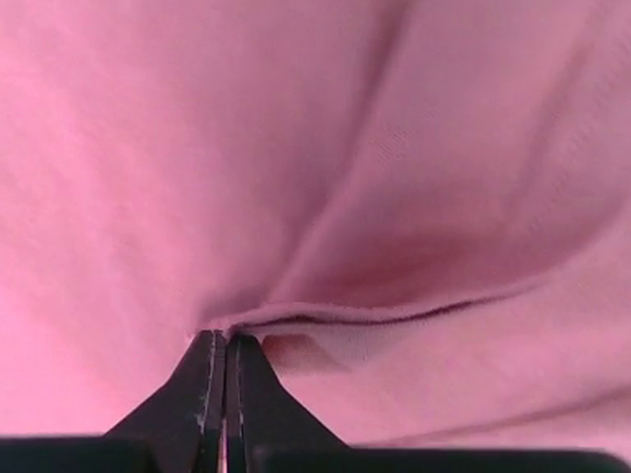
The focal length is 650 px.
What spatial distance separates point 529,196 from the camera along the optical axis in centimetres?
14.7

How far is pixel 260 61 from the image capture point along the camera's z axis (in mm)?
154

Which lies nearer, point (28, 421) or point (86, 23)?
point (86, 23)

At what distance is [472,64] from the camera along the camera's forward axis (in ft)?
0.460

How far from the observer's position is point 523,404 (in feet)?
0.542

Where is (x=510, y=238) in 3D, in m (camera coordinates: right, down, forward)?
(0.044, 0.001, 0.152)

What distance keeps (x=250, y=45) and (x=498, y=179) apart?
64mm

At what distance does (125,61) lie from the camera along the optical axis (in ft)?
0.541

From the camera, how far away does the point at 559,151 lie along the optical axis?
5.58 inches

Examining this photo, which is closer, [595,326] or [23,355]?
[595,326]

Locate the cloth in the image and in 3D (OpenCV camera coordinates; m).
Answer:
(41, 128), at (-0.080, -0.032, 0.183)

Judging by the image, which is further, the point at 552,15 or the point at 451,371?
the point at 451,371

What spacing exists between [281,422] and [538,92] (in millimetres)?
88

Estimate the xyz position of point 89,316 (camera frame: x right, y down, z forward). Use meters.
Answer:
(-0.076, 0.027, 0.208)

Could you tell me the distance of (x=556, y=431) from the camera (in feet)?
0.541

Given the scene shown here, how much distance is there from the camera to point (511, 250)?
153 millimetres

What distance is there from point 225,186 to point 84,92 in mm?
48
